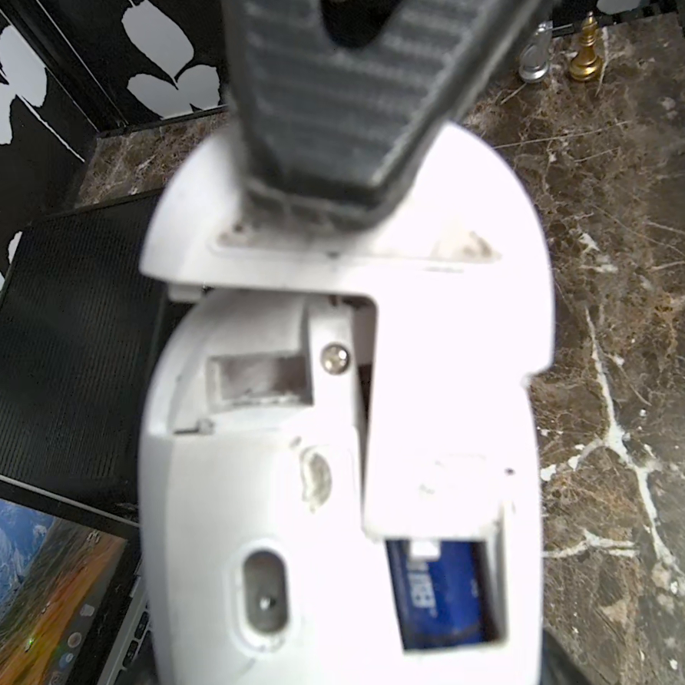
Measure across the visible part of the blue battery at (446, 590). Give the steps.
Real size ≈ 1.2 cm
Endpoints: (396, 596), (480, 586)
Size in pixels = √((480 - 396)² + (596 - 586)²) = 85 px
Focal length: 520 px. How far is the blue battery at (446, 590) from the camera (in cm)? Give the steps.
Depth = focal length · real size / size in pixels = 520 · 1.2 / 85 = 7.3 cm
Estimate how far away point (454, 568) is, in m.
0.071
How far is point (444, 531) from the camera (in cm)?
7.0
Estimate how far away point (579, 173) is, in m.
0.467
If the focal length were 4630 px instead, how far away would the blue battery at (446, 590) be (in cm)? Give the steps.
Depth = focal length · real size / size in pixels = 4630 · 1.2 / 85 = 65.4 cm
